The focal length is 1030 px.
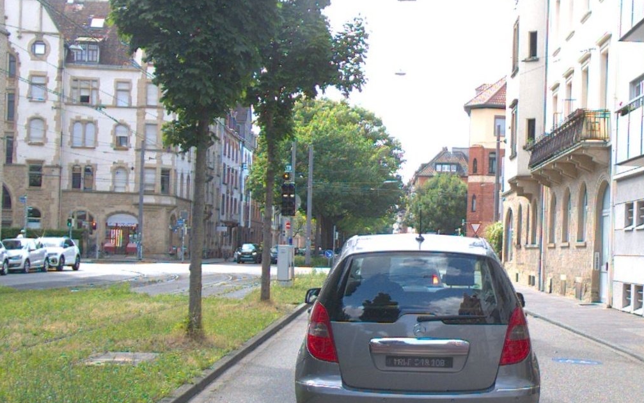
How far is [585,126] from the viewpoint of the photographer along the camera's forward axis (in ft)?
98.0

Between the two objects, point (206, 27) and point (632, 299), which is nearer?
point (206, 27)

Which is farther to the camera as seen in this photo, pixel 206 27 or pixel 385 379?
pixel 206 27

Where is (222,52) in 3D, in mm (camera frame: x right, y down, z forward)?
(-1325, -1890, 14127)

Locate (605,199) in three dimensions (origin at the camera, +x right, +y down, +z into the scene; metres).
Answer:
(8.64, -0.08, 30.84)

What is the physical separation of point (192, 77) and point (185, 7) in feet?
2.83

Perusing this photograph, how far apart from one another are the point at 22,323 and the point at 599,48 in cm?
2037

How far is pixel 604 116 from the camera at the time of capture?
29.8 metres

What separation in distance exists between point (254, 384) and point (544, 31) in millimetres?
34191

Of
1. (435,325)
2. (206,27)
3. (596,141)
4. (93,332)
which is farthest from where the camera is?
(596,141)

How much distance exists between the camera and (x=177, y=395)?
32.9ft

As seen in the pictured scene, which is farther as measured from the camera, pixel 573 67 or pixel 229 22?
pixel 573 67

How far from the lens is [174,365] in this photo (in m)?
11.8

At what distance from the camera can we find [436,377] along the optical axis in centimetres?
694

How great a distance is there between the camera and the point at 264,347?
15.9 m

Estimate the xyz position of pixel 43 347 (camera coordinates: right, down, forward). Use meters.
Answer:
(-3.72, 1.88, 14.29)

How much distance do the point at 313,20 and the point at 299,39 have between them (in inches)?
32.5

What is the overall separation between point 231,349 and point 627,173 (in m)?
16.0

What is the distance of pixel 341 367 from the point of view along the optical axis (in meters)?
6.99

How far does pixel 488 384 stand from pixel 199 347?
25.6 ft

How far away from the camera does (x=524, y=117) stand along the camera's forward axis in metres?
43.2

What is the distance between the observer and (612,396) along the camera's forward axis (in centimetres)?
1100

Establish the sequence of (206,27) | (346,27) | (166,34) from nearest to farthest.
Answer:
(206,27)
(166,34)
(346,27)
